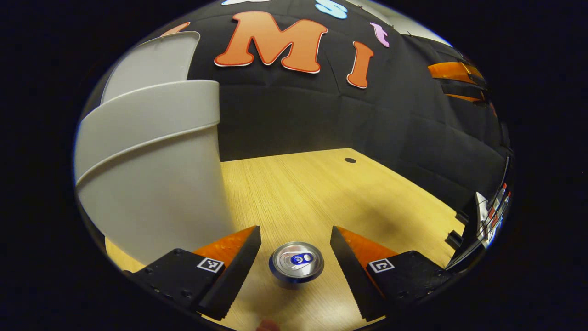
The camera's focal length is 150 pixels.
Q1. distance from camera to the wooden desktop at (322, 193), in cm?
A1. From the lens, the wooden desktop at (322, 193) is about 44.3 cm away.

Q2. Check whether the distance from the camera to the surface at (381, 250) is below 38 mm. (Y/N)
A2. N

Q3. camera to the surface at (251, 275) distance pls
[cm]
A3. Seen from the camera, the surface at (251, 275) lies at a depth of 19.8 cm.

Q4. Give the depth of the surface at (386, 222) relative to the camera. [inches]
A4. The depth of the surface at (386, 222) is 12.8 in.

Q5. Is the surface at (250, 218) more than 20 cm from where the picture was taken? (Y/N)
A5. Y

